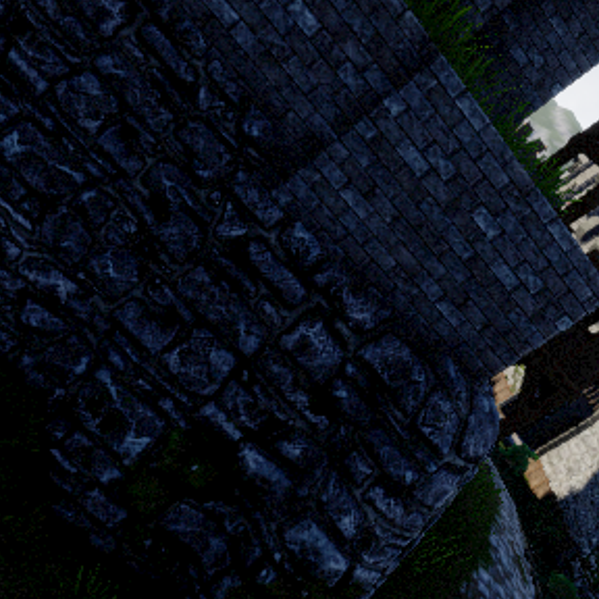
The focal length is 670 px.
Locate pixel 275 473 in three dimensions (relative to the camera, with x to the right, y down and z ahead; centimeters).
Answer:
(-27, 205, 799)

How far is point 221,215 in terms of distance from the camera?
707 cm

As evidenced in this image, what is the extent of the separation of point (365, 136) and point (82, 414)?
4.39 m

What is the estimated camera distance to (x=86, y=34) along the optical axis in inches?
251

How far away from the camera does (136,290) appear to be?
7.31 meters

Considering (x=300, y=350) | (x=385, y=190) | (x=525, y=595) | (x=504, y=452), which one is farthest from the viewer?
(x=504, y=452)

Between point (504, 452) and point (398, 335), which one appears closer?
point (398, 335)

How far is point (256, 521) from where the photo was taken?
8194mm

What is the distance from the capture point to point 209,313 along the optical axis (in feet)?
24.2

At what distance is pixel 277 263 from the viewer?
7.22 meters

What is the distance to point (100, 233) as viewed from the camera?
23.1 feet

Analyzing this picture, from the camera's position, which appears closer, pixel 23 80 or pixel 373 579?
pixel 23 80

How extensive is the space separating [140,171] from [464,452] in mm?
4897

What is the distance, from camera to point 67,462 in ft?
25.7

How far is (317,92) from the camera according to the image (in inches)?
262

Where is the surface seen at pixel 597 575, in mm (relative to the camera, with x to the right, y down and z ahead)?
(12492, 11489, 27327)

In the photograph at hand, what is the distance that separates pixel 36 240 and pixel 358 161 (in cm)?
341

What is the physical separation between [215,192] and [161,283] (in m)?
1.17

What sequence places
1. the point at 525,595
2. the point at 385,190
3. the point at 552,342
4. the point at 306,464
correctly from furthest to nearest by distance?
the point at 552,342 → the point at 525,595 → the point at 306,464 → the point at 385,190

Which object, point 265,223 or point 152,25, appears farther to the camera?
point 265,223

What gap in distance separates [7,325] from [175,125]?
2.76 m

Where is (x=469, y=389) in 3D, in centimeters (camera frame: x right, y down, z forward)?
(204, 108, 788)

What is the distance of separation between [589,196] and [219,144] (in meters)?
9.79
